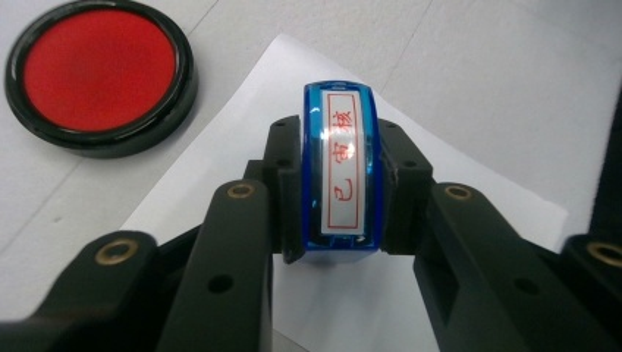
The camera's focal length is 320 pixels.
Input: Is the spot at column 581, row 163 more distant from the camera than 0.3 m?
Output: Nope
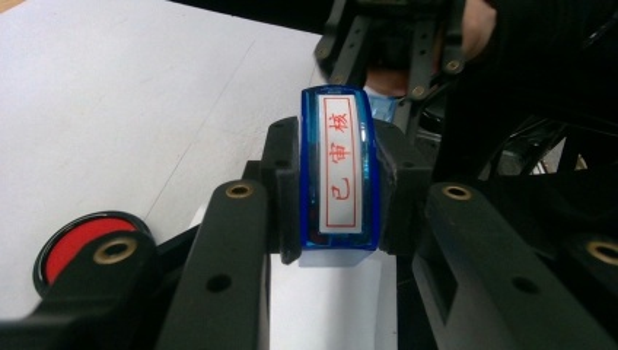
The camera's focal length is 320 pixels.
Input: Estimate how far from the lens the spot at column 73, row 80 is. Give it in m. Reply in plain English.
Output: Looks like 0.332 m.
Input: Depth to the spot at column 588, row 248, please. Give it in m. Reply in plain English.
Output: About 0.064 m.
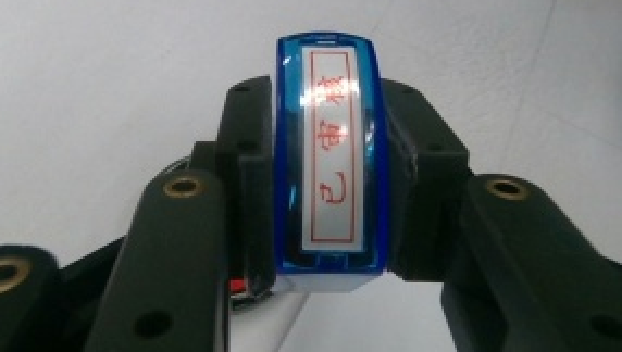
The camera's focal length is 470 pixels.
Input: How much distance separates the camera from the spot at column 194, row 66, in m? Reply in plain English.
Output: Estimated at 0.239 m.
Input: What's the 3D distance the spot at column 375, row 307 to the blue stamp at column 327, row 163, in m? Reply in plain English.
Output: I get 0.117 m.
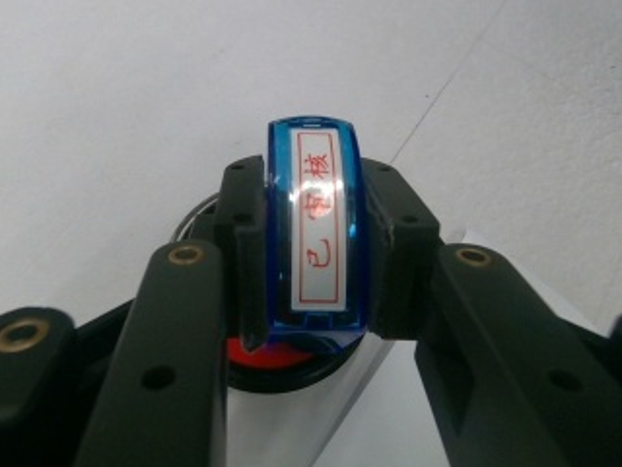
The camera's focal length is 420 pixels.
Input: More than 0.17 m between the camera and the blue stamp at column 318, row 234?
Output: Nope
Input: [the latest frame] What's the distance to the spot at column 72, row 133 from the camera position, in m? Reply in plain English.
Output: The depth is 0.155 m.
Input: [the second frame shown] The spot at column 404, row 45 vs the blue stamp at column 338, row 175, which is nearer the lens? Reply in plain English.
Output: Should be the blue stamp at column 338, row 175.
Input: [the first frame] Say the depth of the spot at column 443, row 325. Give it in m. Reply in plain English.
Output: Maybe 0.071 m.
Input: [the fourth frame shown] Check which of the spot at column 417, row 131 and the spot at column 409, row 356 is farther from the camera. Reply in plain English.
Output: The spot at column 417, row 131 is farther.
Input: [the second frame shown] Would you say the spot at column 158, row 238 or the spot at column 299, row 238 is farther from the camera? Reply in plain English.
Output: The spot at column 158, row 238 is deeper.
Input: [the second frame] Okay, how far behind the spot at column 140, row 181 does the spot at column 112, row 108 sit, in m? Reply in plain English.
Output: Something like 0.050 m.
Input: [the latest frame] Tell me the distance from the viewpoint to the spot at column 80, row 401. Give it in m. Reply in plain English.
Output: It's 0.062 m away.
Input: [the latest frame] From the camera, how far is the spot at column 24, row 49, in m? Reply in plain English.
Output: Roughly 0.165 m from the viewpoint.
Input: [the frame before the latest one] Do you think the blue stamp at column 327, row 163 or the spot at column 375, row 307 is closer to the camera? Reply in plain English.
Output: Going with the blue stamp at column 327, row 163.
